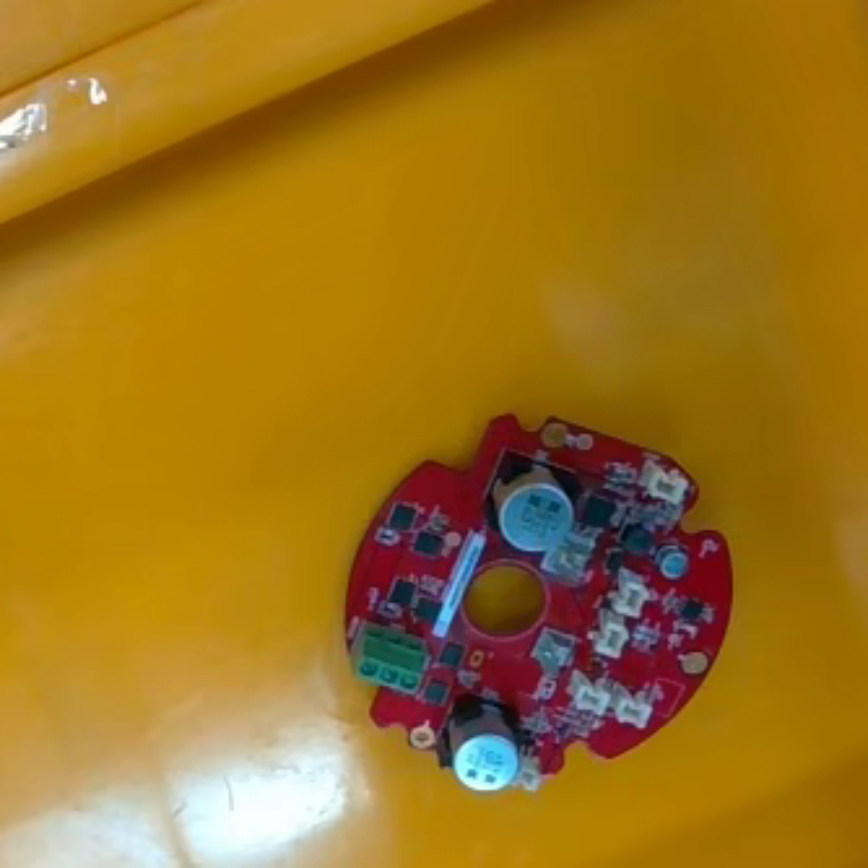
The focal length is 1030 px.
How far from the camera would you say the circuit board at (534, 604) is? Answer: 24.7 centimeters
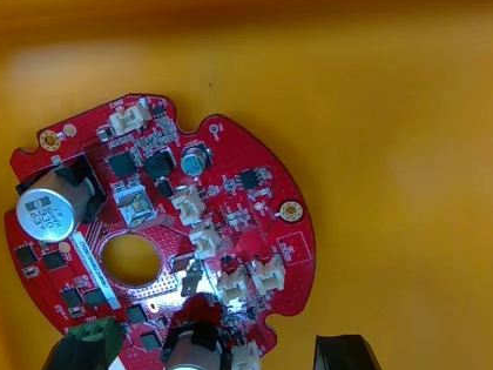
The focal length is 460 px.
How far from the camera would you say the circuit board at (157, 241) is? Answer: 13.3 centimeters
